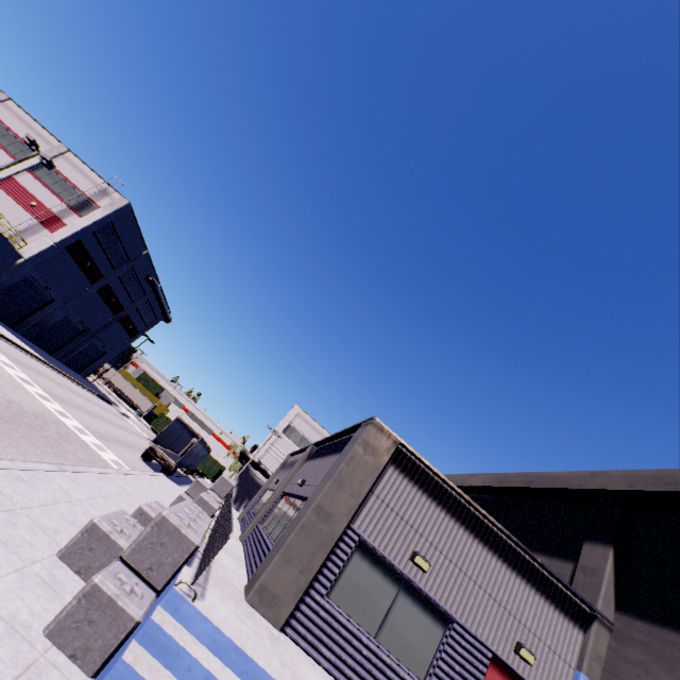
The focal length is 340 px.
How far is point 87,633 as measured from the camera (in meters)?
4.80

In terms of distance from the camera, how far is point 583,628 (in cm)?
920

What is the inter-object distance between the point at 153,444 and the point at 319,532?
23767 millimetres

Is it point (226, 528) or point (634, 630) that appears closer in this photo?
point (226, 528)

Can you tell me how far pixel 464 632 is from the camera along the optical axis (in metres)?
8.34

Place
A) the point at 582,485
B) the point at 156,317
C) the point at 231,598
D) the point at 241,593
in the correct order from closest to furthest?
the point at 231,598 → the point at 241,593 → the point at 582,485 → the point at 156,317

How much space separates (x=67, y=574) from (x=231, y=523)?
2981 millimetres

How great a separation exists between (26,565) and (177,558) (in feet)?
7.61

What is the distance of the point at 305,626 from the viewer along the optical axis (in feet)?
24.6

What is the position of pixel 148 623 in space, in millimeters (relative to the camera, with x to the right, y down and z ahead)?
(-2492, 3679, 4418)

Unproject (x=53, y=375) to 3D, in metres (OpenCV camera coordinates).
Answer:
(-24.83, 3.09, 29.48)

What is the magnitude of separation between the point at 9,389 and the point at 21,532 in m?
12.5

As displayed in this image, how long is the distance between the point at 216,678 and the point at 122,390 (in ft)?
292

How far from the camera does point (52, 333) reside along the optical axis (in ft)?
124

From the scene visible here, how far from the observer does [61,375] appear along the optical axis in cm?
3341

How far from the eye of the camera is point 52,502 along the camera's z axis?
27.2 feet

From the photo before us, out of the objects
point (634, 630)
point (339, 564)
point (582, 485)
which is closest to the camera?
point (339, 564)

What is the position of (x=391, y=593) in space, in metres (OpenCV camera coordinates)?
(1.26, 6.20, 8.32)

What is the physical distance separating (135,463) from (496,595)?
75.7 ft

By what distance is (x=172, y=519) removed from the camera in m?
6.41

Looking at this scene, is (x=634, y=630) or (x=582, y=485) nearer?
(x=634, y=630)

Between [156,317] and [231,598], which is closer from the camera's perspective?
[231,598]

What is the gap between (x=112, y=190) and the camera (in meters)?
33.2
